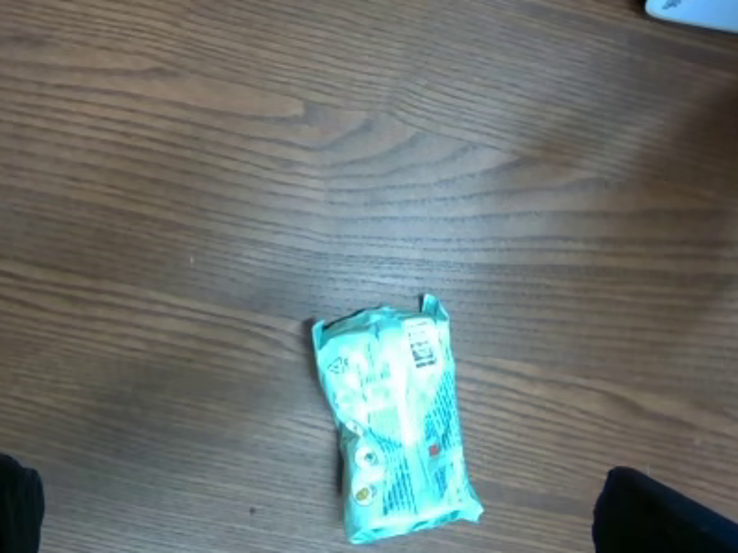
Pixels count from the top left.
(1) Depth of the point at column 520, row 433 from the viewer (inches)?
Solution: roughly 14.3 inches
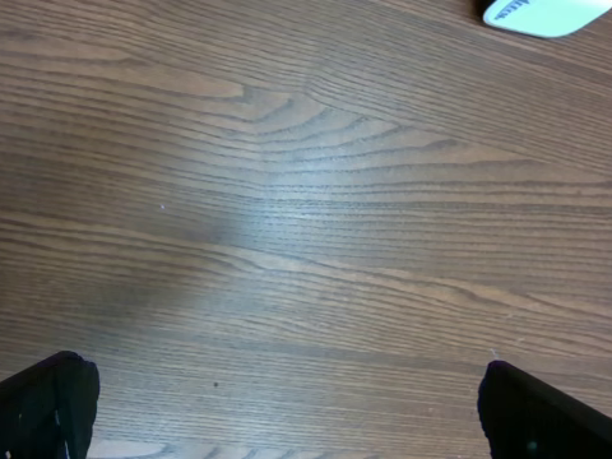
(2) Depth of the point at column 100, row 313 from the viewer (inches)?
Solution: roughly 11.7 inches
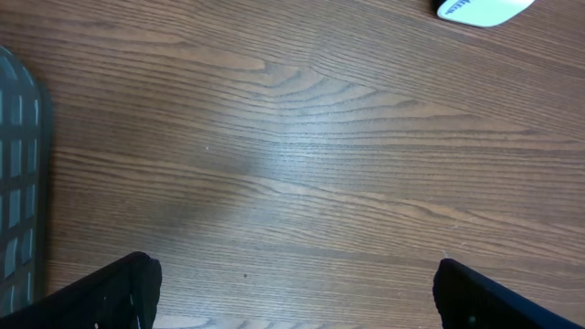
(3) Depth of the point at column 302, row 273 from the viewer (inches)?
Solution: roughly 13.4 inches
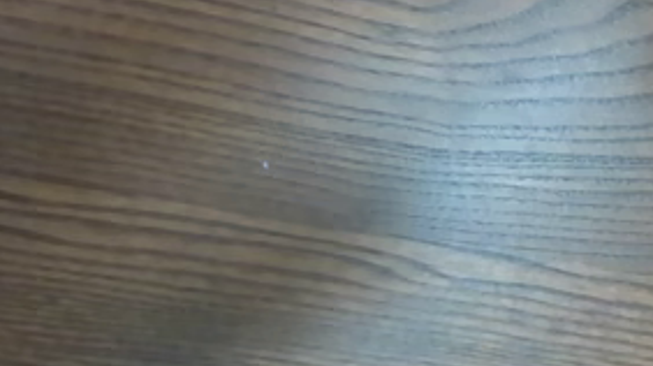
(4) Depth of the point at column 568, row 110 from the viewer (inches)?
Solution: roughly 12.5 inches
